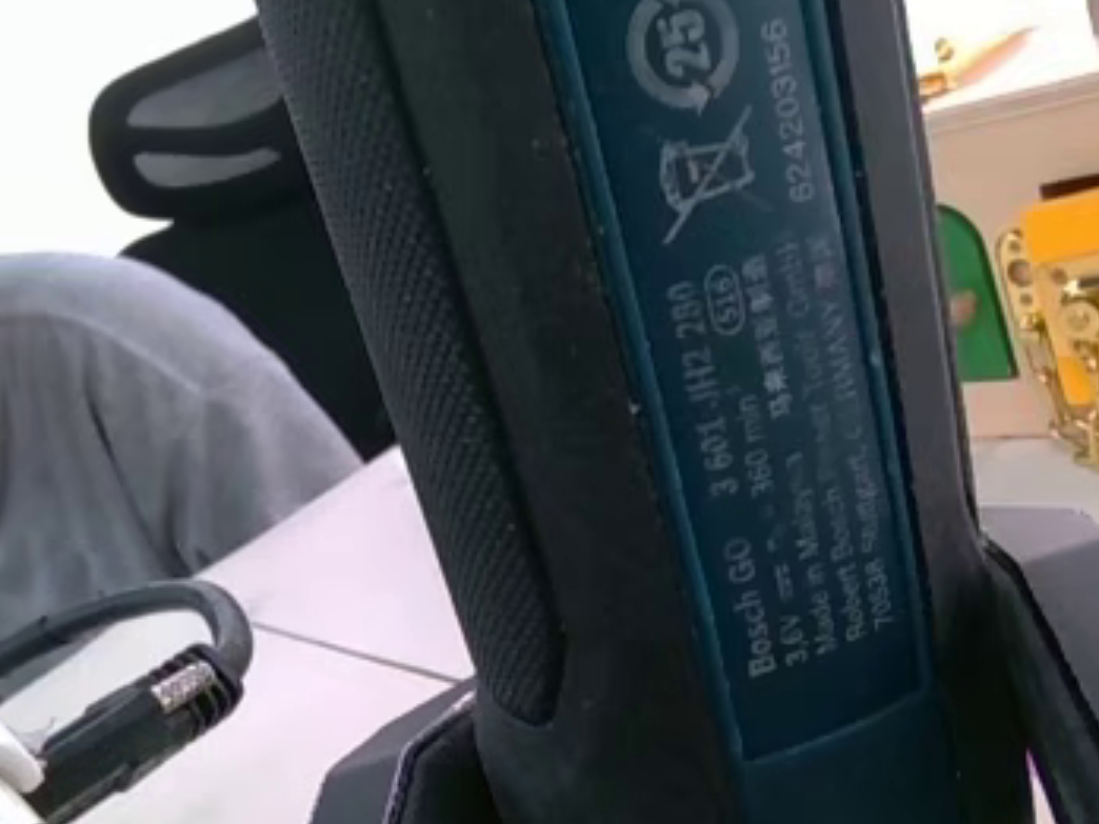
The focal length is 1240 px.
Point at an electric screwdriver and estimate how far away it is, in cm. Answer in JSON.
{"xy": [607, 118], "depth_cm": 5.8}
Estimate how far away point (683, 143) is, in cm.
5.9
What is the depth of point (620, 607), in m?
0.065
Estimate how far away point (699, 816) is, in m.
0.070
